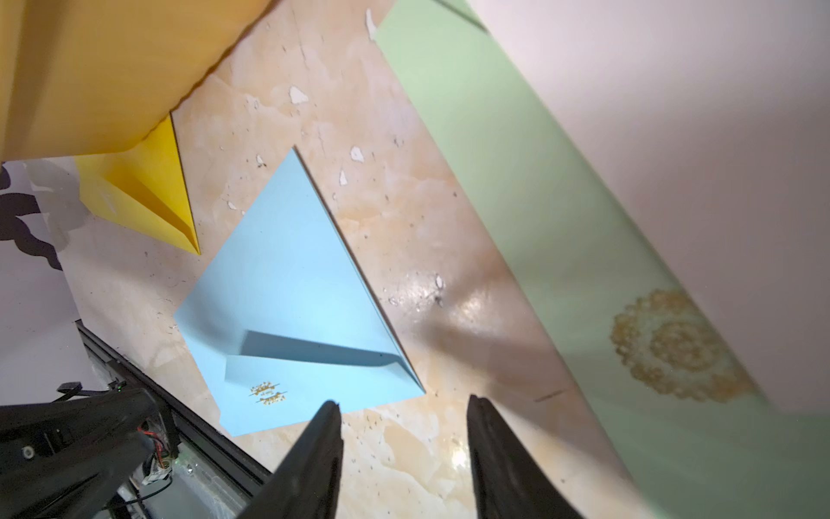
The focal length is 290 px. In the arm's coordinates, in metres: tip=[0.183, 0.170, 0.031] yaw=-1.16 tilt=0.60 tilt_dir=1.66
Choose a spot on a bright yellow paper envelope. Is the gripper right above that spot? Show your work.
Bright yellow paper envelope: at (134, 190)
Spot straight below the gripper: (438, 375)
Error right in the image ≈ -0.236 m
Error up in the image ≈ 0.054 m
Image right, in the arm's axes = (cos(yaw), sin(yaw)) = (cos(-1.16), sin(-1.16)) = (0.399, -0.917)
Image up, in the arm's axes = (-sin(yaw), cos(yaw)) = (0.917, 0.399)
Move = error right · image right + error up · image up = -0.236 · (0.399, -0.917) + 0.054 · (0.917, 0.399) = (-0.045, 0.238) m
Goal = tip + move = (0.183, 0.170) + (-0.045, 0.238) = (0.138, 0.408) m
Distance to move = √((-0.045)² + 0.238²) = 0.242 m
Lined up (within 0.02 m)? 0.242 ≥ 0.02, so no
